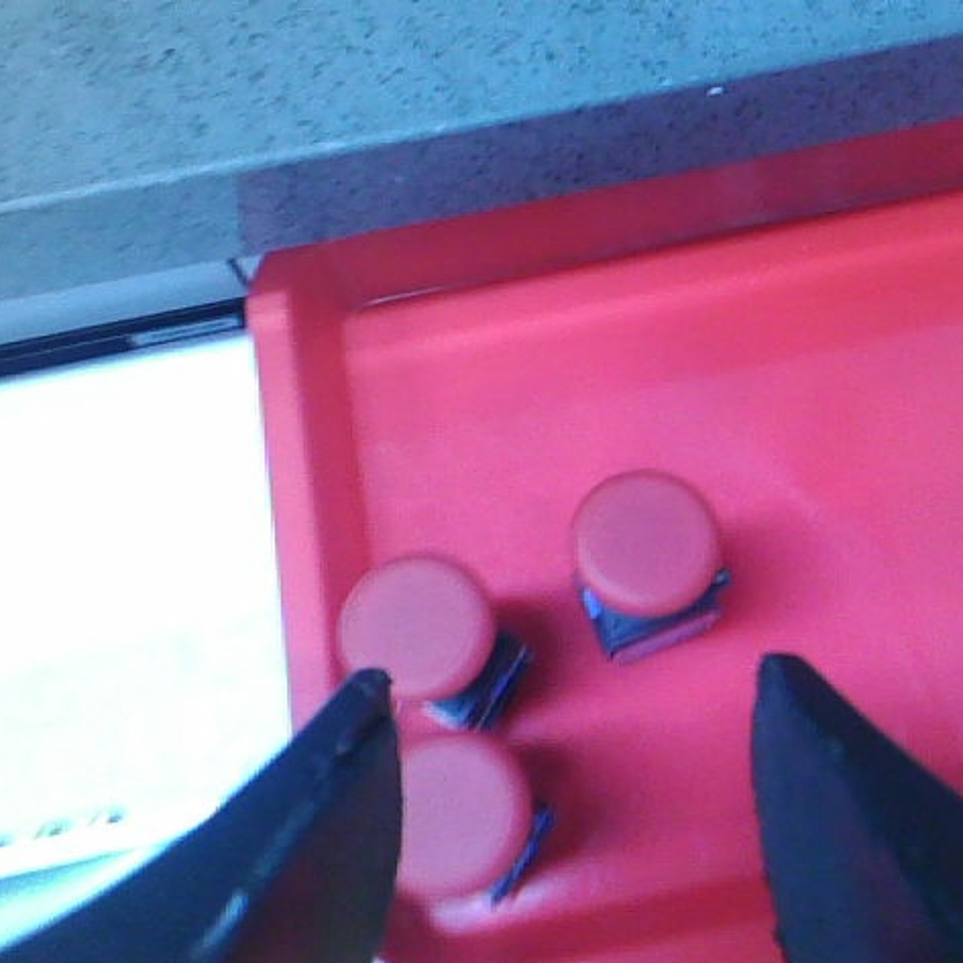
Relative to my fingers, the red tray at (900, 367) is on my right.
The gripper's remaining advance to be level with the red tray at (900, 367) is 236 millimeters.
